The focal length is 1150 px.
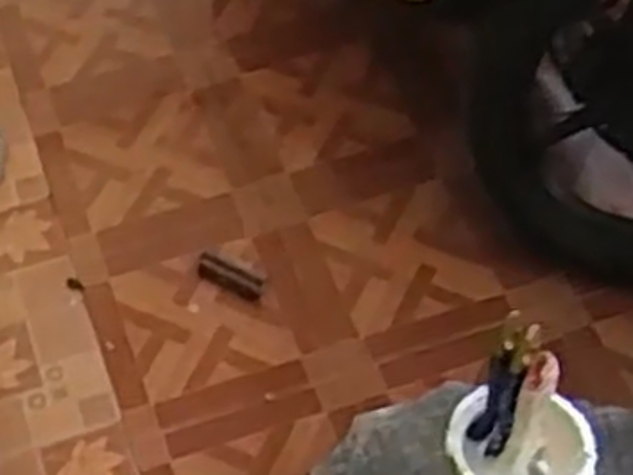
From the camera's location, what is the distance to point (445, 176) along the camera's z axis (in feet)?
5.53

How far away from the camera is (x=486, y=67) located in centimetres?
167.0

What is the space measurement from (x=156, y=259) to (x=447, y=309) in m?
0.41

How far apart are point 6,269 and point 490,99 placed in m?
0.73

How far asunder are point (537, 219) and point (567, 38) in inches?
9.76

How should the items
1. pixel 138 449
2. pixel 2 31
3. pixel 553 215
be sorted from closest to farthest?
pixel 138 449 → pixel 553 215 → pixel 2 31

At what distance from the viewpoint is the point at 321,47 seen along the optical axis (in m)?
1.88

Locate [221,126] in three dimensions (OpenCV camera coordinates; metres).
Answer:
(-0.145, -0.169, 1.758)

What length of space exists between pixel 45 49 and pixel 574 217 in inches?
35.00

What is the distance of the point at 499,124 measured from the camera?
165.4 centimetres

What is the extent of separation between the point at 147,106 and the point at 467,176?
50.8 centimetres

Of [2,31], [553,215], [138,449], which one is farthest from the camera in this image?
[2,31]

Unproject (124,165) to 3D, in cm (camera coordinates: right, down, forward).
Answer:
(-28.7, -10.7, 171.6)

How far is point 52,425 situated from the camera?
1.47 m

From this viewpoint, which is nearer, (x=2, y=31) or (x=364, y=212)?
(x=364, y=212)

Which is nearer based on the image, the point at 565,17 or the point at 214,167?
the point at 565,17

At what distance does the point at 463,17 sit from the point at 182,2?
492 millimetres

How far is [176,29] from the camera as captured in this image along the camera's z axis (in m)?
1.90

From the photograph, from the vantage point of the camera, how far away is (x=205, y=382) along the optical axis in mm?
1521

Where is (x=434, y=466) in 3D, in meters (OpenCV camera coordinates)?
(0.092, 0.179, 0.903)

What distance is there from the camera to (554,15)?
1.56 m

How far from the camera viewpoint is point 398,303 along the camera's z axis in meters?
1.58
